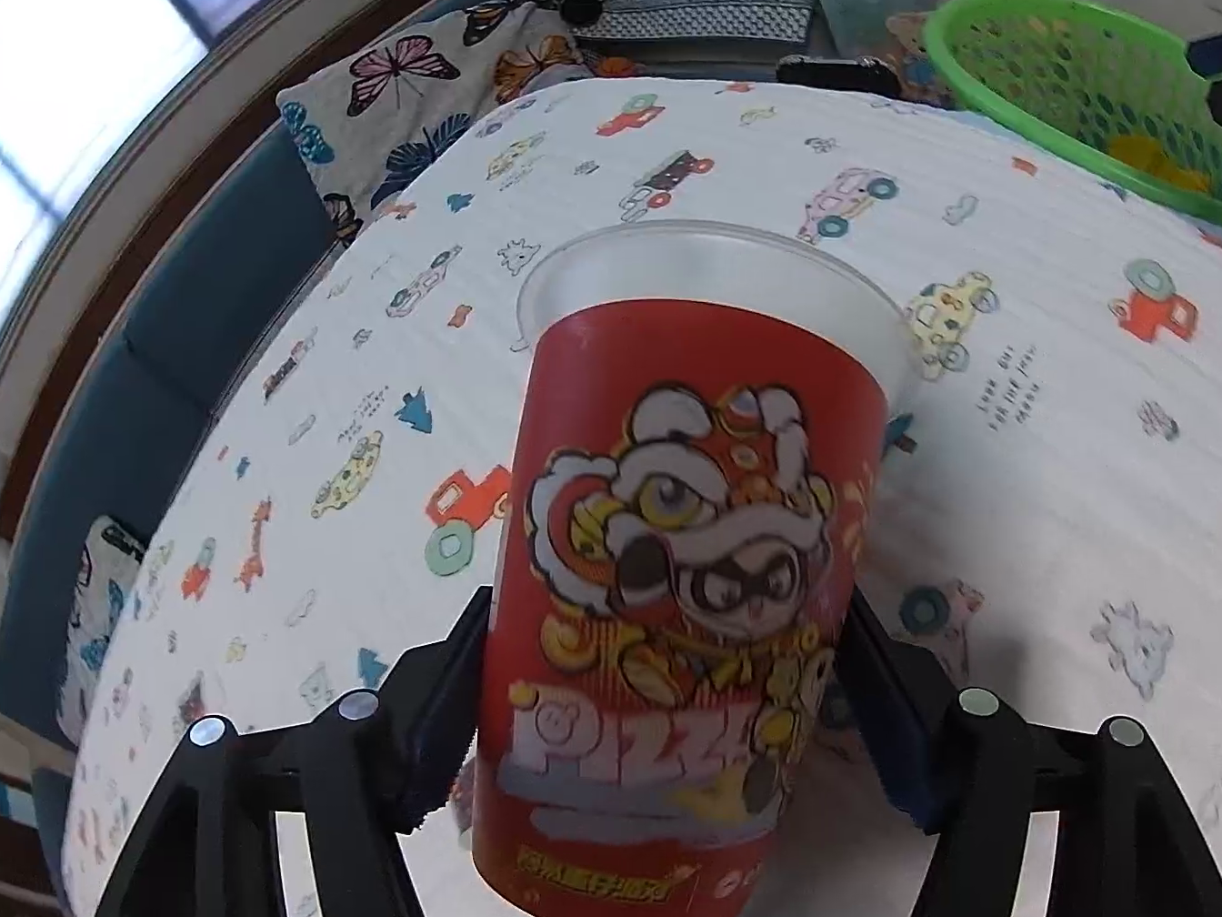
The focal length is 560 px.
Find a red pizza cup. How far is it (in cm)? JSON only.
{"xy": [717, 379], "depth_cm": 8.2}
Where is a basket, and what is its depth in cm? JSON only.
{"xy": [1000, 64], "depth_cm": 28.9}
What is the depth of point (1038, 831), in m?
0.09
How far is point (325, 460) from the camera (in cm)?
23.5
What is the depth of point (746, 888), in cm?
8.1
